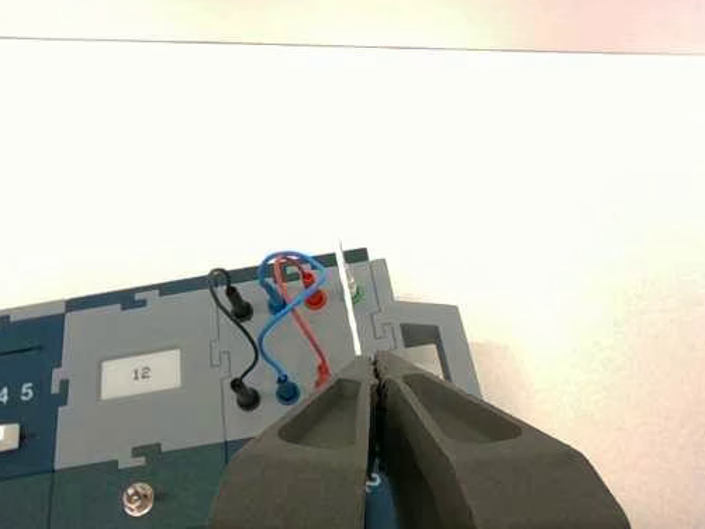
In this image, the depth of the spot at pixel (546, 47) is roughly 586 mm.
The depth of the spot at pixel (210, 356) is 362 mm.
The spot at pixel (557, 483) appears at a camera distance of 76 mm.
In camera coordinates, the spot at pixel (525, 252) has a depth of 479 mm.
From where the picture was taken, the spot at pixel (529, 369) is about 433 mm away.
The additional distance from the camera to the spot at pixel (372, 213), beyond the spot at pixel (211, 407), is 159 mm.
